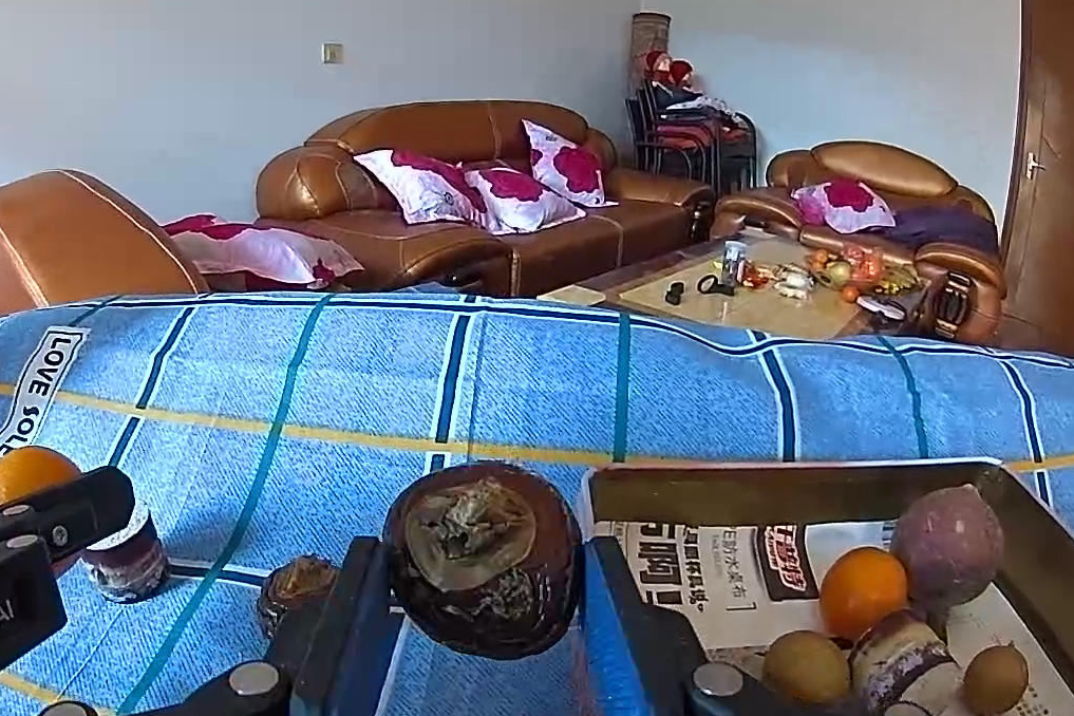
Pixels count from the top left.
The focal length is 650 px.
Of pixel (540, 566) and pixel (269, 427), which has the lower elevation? pixel (269, 427)
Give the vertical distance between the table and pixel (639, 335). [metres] 0.058 m
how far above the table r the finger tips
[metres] 0.081 m
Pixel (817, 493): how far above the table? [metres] 0.026 m
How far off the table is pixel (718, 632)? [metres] 0.000 m
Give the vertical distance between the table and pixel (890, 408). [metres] 0.040 m
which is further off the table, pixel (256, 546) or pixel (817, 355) pixel (817, 355)
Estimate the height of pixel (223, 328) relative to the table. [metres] 0.056 m
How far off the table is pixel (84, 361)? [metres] 0.046 m
